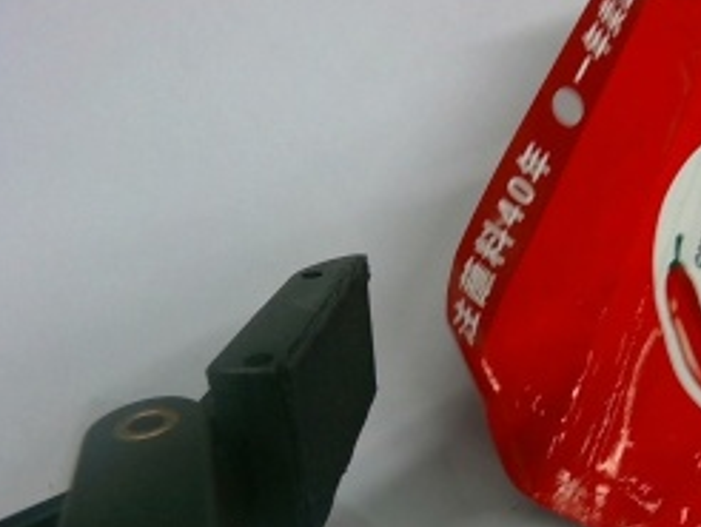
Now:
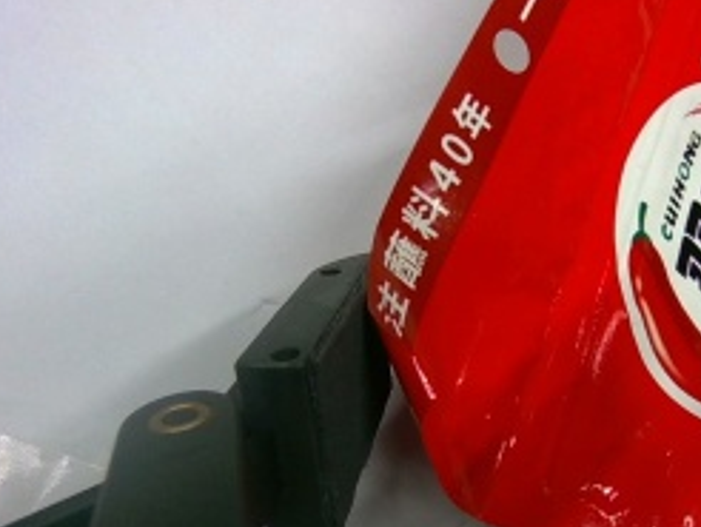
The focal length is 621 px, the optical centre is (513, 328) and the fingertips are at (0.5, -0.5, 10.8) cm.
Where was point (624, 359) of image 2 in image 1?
[659, 371]
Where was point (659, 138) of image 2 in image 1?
[695, 177]
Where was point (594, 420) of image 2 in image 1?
[632, 422]
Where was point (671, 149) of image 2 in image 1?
out of view
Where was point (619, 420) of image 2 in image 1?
[654, 424]
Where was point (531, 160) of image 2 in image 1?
[582, 199]
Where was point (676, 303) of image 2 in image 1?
out of view
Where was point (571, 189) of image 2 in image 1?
[616, 223]
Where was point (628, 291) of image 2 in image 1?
[664, 312]
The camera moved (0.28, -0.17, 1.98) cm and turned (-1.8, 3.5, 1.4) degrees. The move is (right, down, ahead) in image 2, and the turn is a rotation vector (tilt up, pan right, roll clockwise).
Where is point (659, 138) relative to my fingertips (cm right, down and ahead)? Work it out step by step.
Match in image 1: (695, 177)
Lens distortion: small
Corrected for the turn = (695, 177) rotated by (1.8, -3.5, -1.4) degrees = (652, 155)
Shift in y = 155 - 138 = 17 px
Pixels from centre = 155 - 328 = -173 px
Depth = (focal length * move down - pixels from centre * move ahead) / shift = (621 * (-0.17) - (-173) * 1.98) / 17 = (-105.57 - (-342.54)) / 17 = 236.97 / 17 = 13.9 cm
Right of the camera = (x - centre x) * depth / focal length = (659 - 513) * 13.9 / 621 = 3.3 cm
Down from the camera = (y - centre y) * depth / focal length = (138 - 328) * 13.9 / 621 = -4.3 cm
From the fingertips = (right, down, depth) - fingertips = (3.3, -4.3, 13.9) - (0.5, -0.5, 10.8) = (2.8, -3.8, 3.1) cm
Is that point where the fingertips would close? no
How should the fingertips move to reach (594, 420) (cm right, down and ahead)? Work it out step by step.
Match in image 1: (632, 422)
Lens distortion: small
Corrected for the turn = (632, 422) rotated by (1.8, -3.5, -1.4) degrees = (595, 399)
Shift in y = 399 - 420 = -21 px
Pixels from centre = 399 - 328 = 71 px
Depth = (focal length * move down - pixels from centre * move ahead) / shift = (621 * (-0.17) - 71 * 1.98) / (-21) = (-105.57 - 140.58) / (-21) = -246.15 / (-21) = 11.7 cm
Right of the camera = (x - centre x) * depth / focal length = (594 - 513) * 11.7 / 621 = 1.5 cm
Down from the camera = (y - centre y) * depth / focal length = (420 - 328) * 11.7 / 621 = 1.7 cm
From the fingertips = (right, down, depth) - fingertips = (1.5, 1.7, 11.7) - (0.5, -0.5, 10.8) = (1.0, 2.2, 0.9) cm
Is that point where the fingertips would close? no
